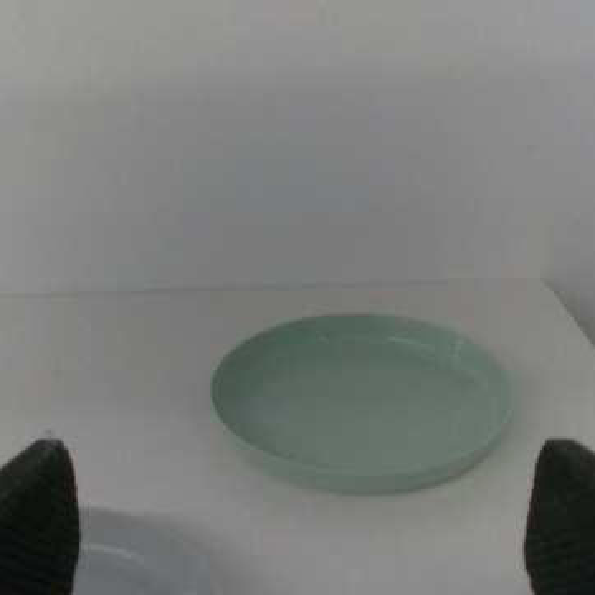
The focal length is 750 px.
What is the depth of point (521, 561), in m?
0.366
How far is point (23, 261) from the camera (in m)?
0.650
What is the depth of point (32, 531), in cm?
9.8
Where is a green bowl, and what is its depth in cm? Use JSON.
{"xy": [362, 397], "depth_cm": 49.4}
